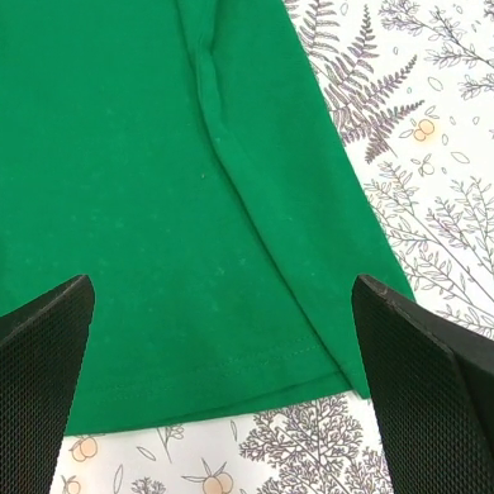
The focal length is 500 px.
required lateral move for the green t-shirt seen at <71, 94>	Left.
fingertips to the floral cloth seen at <466, 37> along approach axis	18 centimeters.
fingers to the green t-shirt seen at <71, 94> forward along the gripper's axis	16 centimeters.
lateral correction for the floral cloth seen at <466, 37>	Right.
